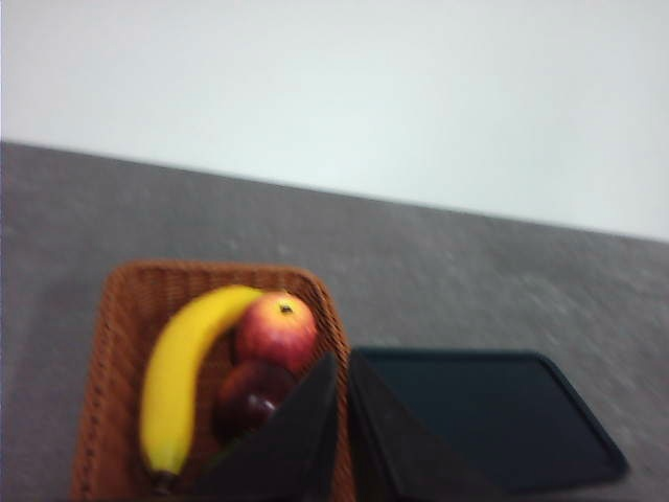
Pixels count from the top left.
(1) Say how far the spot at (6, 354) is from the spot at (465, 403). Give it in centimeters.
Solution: around 41.7 centimetres
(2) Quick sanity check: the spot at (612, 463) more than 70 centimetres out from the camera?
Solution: no
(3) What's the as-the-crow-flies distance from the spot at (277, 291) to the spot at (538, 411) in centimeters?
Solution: around 30.3 centimetres
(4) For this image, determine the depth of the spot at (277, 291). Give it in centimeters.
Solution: around 48.0 centimetres
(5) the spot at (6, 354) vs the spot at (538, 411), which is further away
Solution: the spot at (538, 411)
